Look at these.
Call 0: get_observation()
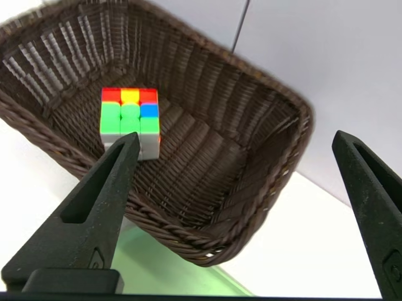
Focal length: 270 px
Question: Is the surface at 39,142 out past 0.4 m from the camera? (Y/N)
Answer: N

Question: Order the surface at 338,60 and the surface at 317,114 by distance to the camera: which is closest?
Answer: surface at 338,60

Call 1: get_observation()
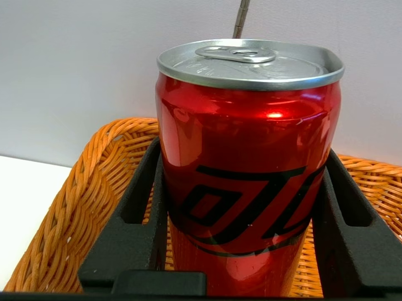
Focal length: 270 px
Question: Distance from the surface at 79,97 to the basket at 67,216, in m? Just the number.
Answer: 0.100

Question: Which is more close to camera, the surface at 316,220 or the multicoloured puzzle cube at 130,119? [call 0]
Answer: multicoloured puzzle cube at 130,119

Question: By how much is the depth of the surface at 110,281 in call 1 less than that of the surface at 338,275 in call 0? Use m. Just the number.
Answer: 0.222

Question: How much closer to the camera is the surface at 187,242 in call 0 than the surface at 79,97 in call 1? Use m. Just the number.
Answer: 0.034

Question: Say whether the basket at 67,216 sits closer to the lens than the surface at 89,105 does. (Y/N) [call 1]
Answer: Y

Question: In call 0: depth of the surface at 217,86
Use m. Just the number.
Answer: 0.316

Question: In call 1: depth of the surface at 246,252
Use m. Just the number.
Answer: 0.095

